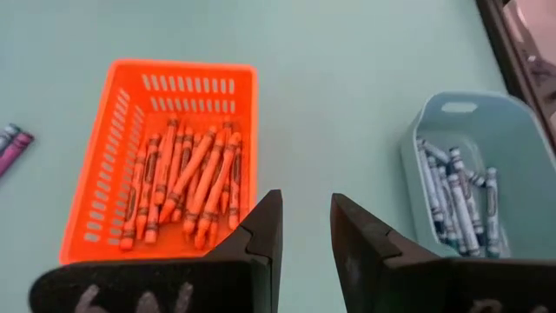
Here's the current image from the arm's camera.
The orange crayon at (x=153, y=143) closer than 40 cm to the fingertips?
Yep

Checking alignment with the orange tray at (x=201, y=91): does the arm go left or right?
Left

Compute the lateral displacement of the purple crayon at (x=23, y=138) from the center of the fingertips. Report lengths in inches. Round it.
Left 9 in

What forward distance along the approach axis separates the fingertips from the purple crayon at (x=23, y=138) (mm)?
About 131 mm

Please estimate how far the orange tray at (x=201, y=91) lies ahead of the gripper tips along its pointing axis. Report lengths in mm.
About 155 mm

